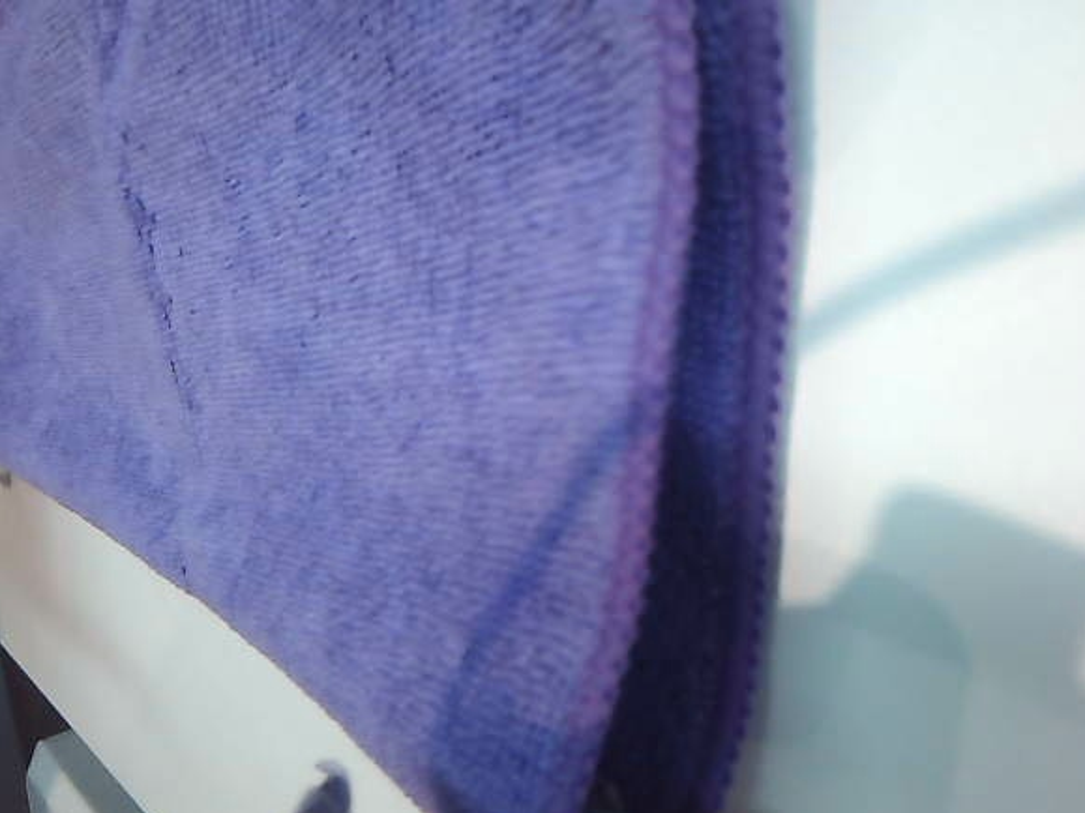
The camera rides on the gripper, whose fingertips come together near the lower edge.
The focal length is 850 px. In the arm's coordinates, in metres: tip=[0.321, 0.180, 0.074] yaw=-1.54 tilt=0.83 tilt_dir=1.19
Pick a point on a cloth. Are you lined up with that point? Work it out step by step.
Cloth: at (373, 308)
Going straight down, the gripper lands at: (592, 711)
Error right in the image ≈ -0.056 m
Error up in the image ≈ 0.047 m
Image right, in the arm's axes = (cos(yaw), sin(yaw)) = (cos(-1.54), sin(-1.54)) = (0.031, -1.000)
Image up, in the arm's axes = (-sin(yaw), cos(yaw)) = (1.000, 0.031)
Move = error right × image right + error up × image up = -0.056 × (0.031, -1.000) + 0.047 × (1.000, 0.031) = (0.045, 0.057) m
New position = tip + move = (0.321, 0.180) + (0.045, 0.057) = (0.366, 0.237) m
Length of the move = √(0.045² + 0.057²) = 0.073 m
Lined up (within 0.02 m)? 0.073 ≥ 0.02, so no
